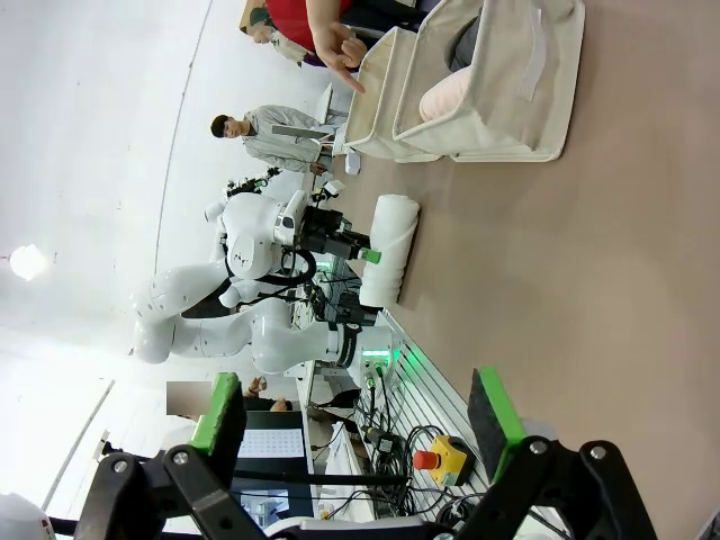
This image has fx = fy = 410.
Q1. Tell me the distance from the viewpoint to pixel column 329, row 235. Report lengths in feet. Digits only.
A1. 2.6

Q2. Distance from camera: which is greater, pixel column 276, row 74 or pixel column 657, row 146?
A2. pixel column 276, row 74

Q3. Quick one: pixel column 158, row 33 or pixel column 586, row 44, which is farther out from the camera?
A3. pixel column 158, row 33

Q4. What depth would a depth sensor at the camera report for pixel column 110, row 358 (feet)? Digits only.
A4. 13.6

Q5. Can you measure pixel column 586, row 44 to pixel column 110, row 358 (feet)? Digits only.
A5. 16.8

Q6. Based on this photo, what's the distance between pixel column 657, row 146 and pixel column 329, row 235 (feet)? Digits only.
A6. 2.0

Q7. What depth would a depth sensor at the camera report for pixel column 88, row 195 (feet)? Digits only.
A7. 14.1

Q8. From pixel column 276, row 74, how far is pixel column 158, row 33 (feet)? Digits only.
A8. 5.2

